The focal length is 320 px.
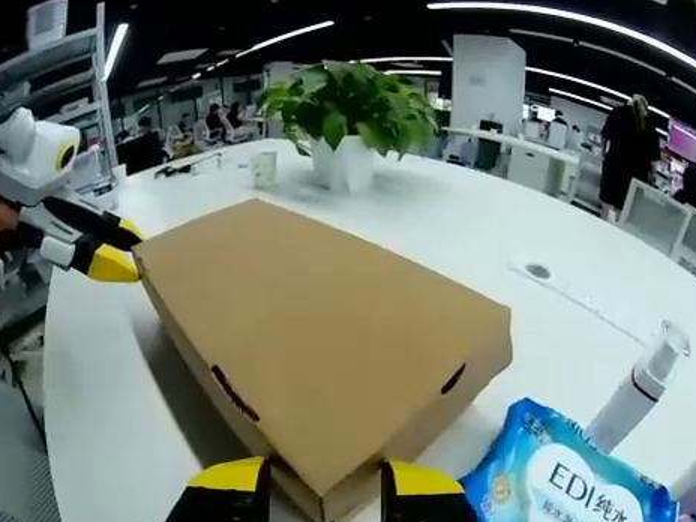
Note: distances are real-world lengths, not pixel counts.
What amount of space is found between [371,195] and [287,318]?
54.8 centimetres

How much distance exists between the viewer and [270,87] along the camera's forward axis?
59.8cm

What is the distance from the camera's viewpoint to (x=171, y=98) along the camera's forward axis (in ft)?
16.907

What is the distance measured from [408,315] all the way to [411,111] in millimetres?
553

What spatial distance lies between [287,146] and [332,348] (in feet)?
4.684

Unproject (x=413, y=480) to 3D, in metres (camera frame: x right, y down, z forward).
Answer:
(0.022, 0.068, 0.081)

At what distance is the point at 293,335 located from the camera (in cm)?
14.7

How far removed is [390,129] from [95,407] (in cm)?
64.8

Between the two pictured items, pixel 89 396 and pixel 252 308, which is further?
pixel 89 396

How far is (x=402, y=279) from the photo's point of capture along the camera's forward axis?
0.191 meters

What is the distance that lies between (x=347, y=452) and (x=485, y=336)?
9.3 cm

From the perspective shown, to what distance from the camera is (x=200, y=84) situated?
5343mm

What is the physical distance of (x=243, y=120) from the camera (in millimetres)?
5456

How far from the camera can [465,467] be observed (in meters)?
0.170

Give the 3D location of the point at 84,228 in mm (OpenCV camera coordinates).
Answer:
(-259, -46, 237)

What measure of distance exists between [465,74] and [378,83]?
5.326 m

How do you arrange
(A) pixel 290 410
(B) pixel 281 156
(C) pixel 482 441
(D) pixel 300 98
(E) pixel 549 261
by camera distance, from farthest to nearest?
(B) pixel 281 156
(D) pixel 300 98
(E) pixel 549 261
(C) pixel 482 441
(A) pixel 290 410

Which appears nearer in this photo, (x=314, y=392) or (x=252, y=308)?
(x=314, y=392)

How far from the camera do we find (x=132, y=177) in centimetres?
119.1

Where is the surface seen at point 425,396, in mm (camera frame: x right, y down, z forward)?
(32, 53, 116)

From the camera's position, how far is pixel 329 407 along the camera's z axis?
11.1 centimetres

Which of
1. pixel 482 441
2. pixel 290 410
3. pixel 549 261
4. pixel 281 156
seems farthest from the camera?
pixel 281 156

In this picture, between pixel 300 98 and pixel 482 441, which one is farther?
pixel 300 98
